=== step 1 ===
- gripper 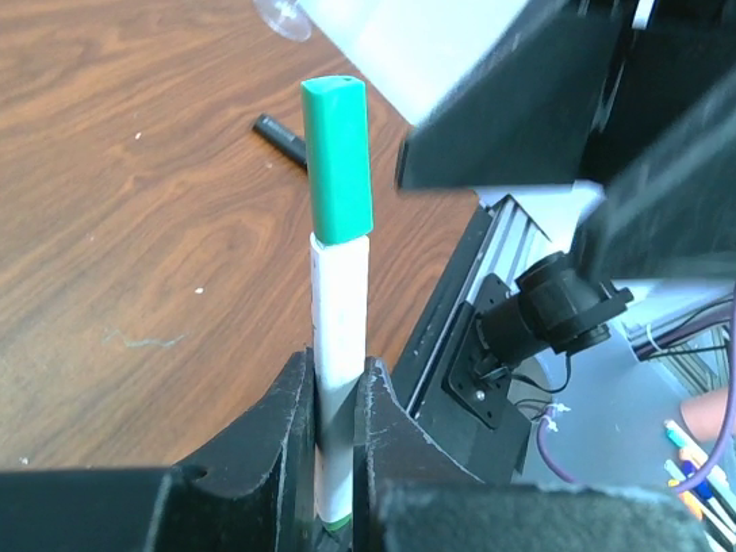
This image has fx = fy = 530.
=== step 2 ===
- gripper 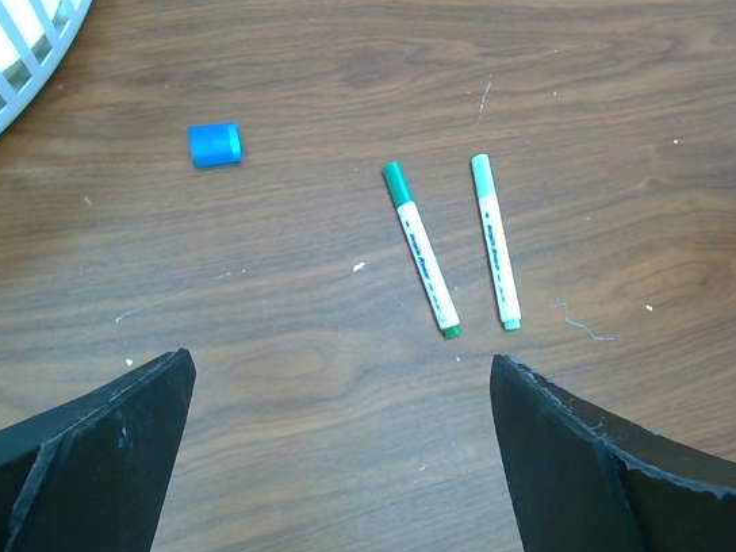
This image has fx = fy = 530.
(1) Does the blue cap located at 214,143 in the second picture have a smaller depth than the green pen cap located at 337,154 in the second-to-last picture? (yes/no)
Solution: No
